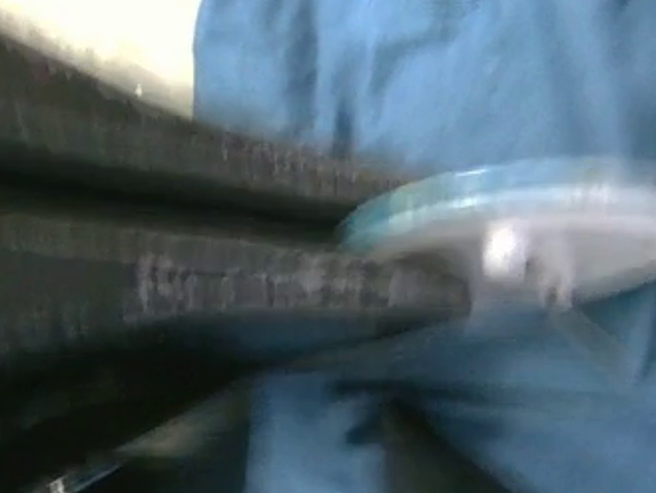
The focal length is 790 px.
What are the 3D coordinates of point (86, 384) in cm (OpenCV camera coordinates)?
(-2.9, 1.7, 9.5)

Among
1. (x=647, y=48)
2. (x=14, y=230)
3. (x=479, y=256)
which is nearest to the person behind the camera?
(x=14, y=230)

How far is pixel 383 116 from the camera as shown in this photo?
0.20 m

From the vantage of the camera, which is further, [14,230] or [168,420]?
[168,420]

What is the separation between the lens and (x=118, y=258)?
0.07m

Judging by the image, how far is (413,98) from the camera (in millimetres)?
191

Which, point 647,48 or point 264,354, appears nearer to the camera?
point 264,354

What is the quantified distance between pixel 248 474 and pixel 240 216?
0.06m

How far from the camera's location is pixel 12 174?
0.216 feet

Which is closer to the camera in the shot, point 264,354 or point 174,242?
point 174,242

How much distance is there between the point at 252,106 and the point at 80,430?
137mm

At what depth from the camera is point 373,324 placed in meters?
0.09

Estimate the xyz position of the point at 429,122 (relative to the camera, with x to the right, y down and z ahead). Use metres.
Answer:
(0.024, -0.029, 0.187)

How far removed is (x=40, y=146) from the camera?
6.6cm

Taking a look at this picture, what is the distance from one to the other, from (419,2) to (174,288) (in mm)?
143

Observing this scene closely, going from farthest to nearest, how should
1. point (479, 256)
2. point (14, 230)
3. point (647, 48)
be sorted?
1. point (647, 48)
2. point (479, 256)
3. point (14, 230)

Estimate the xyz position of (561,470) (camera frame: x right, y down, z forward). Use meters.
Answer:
(0.050, 0.048, 0.166)

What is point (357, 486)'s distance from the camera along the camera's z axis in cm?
18.4

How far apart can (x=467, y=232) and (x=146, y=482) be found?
0.05 meters

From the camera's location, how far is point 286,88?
8.43 inches

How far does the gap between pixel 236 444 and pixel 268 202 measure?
0.05 m

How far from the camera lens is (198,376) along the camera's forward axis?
0.10m
